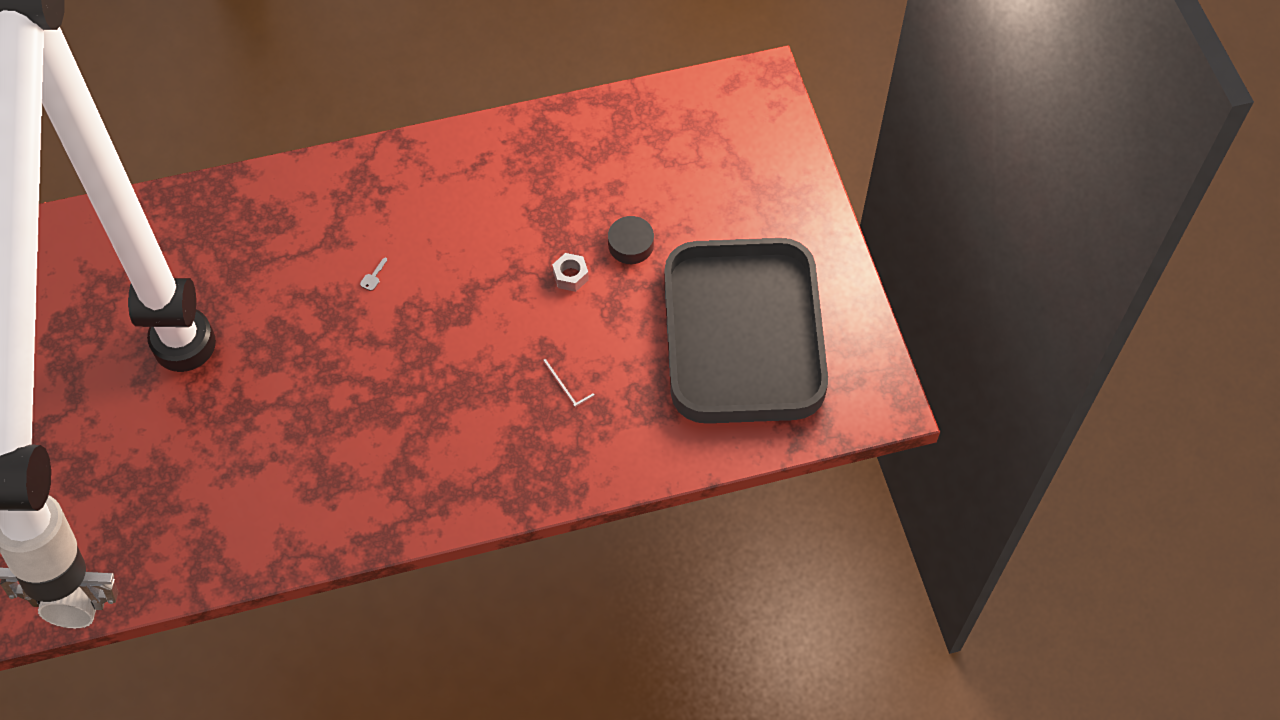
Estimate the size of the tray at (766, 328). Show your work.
Physical span ≈ 18.3 cm
Opposite edges: (667, 334), (822, 325)
Span in pixels = √((822 − 667)² + (334 − 325)²) = 155 px
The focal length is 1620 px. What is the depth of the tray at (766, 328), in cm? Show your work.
Depth = focal length × physical span ÷ span in pixels = 1620 × 18.3 ÷ 155 = 191.3 cm
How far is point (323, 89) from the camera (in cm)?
323.3
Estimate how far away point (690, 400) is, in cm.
187.8
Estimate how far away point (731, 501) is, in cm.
280.3
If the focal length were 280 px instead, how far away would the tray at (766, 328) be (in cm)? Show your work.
Depth = focal length × physical span ÷ span in pixels = 280 × 18.3 ÷ 155 = 33.1 cm
